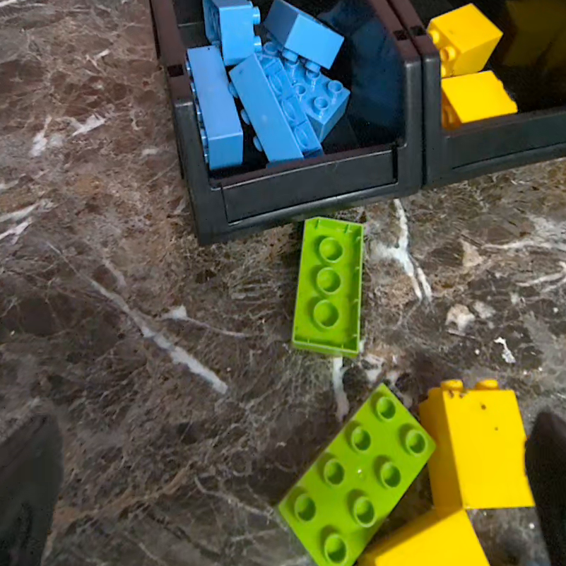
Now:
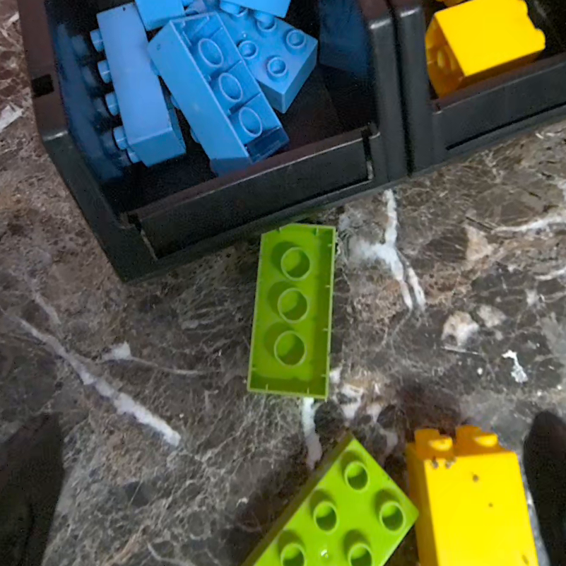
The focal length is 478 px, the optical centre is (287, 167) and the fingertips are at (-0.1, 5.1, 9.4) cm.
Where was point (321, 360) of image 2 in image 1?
[353, 324]
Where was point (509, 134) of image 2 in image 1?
[496, 165]
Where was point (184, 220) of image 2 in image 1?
[255, 194]
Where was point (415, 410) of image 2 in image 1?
[426, 378]
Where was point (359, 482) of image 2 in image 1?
[388, 415]
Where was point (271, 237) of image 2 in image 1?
[312, 227]
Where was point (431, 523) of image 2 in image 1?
[450, 443]
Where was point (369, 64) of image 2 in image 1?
[400, 98]
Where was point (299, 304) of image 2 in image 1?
[334, 281]
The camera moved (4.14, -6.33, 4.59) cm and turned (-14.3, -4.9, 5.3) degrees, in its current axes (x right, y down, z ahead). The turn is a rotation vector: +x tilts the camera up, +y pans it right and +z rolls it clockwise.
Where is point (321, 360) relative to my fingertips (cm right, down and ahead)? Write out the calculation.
In image 1: (353, 324)
Lens distortion: small
With the camera's turn undone = (353, 324) rotated by (14.3, 4.9, -5.3) degrees = (400, 193)
Parallax in y = 193 - 360 = -167 px
Pixels from centre = 193 - 167 = 26 px
Depth = (focal length * move down - pixels from centre * move ahead) / parallax = (478 * (-6.33) - 26 * 4.59) / (-167) = (-3025.74 - 119.34) / (-167) = -3145.08 / (-167) = 18.8 cm
Right of the camera ~ 1.4 cm
Down from the camera ~ 7.2 cm
From the fingertips = (right, down, depth) - fingertips = (1.4, 7.2, 18.8) - (-0.1, 5.1, 9.4) = (1.5, 2.1, 9.4) cm
Between the fingers? no
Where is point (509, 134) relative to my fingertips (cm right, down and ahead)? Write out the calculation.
In image 1: (496, 165)
Lens distortion: small
With the camera's turn undone = (496, 165) rotated by (14.3, 4.9, -5.3) degrees = (549, 17)
Parallax in y = 17 - 134 = -117 px
Pixels from centre = 17 - 167 = -150 px
Depth = (focal length * move down - pixels from centre * move ahead) / parallax = (478 * (-6.33) - (-150) * 4.59) / (-117) = (-3025.74 - (-688.5)) / (-117) = -2337.24 / (-117) = 20.0 cm
Right of the camera = (x - centre x) * depth / focal length = (509 - 287) * 20.0 / 478 = 9.3 cm
Down from the camera = (y - centre y) * depth / focal length = (134 - 167) * 20.0 / 478 = -1.4 cm
From the fingertips = (right, down, depth) - fingertips = (9.3, -1.4, 20.0) - (-0.1, 5.1, 9.4) = (9.4, -6.5, 10.6) cm
Between the fingers? no
